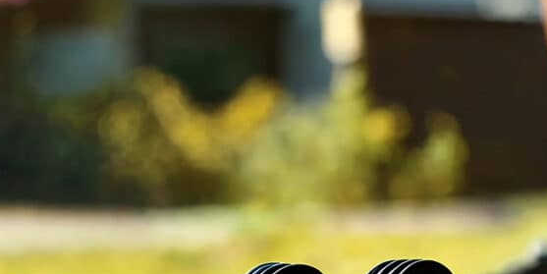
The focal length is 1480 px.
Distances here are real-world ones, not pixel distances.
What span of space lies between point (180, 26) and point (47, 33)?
1.47 m

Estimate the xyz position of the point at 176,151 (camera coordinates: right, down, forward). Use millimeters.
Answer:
(-753, 114, 11455)

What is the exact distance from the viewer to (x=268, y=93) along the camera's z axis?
1254 centimetres

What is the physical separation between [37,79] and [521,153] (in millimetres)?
4511

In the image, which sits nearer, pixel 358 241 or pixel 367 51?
pixel 358 241

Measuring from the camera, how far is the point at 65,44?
549 inches

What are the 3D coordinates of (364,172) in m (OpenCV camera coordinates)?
(0.69, 0.27, 11.09)

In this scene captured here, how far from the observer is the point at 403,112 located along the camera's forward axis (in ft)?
39.3

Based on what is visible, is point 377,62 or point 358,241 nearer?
point 358,241

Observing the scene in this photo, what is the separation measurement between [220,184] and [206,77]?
3.06m

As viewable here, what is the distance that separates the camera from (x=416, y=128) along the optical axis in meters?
12.1

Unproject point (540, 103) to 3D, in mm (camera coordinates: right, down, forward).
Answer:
(2318, -290, 12838)

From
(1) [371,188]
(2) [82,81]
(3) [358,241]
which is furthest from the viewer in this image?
(2) [82,81]

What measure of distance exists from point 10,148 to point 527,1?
468cm

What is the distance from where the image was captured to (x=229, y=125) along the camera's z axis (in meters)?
11.8

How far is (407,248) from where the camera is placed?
6925mm

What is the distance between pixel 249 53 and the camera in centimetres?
1469

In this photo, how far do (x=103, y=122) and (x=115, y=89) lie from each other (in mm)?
553

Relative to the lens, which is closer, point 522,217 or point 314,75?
point 522,217

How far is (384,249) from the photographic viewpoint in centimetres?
695

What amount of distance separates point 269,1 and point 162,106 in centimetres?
301

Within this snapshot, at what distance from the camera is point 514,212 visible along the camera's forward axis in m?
9.12

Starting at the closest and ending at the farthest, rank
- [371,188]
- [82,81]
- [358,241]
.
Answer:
1. [358,241]
2. [371,188]
3. [82,81]
